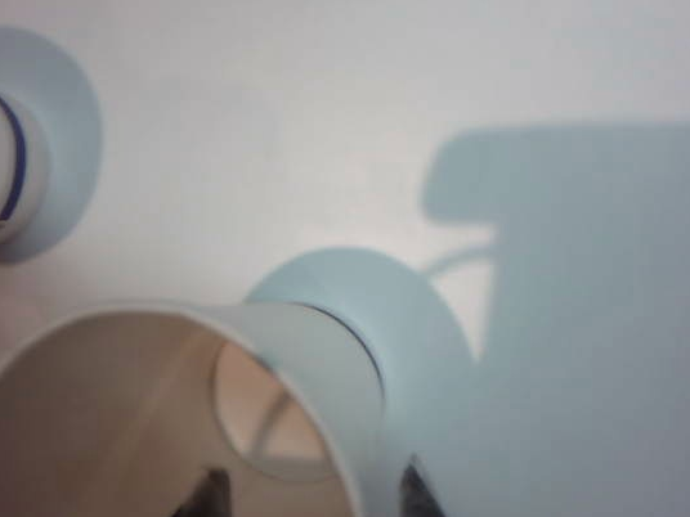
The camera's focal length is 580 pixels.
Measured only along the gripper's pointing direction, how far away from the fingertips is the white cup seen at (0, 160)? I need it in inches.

3.5 inches

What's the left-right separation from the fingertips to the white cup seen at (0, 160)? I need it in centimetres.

9.8 centimetres left

